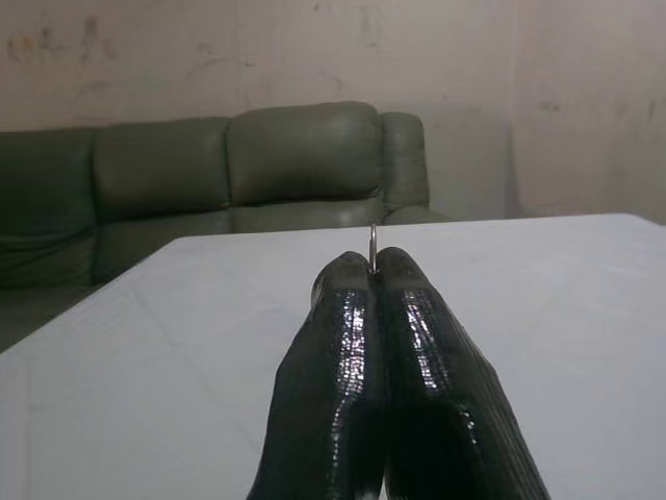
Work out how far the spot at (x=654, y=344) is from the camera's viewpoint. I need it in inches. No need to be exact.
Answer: 13
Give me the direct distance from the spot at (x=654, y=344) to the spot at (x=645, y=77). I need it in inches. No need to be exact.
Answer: 32
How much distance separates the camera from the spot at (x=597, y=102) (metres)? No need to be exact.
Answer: 1.05
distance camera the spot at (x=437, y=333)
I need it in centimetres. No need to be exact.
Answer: 7
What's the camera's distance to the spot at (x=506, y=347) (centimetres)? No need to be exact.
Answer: 34
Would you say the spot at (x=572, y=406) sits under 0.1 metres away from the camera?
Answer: No.
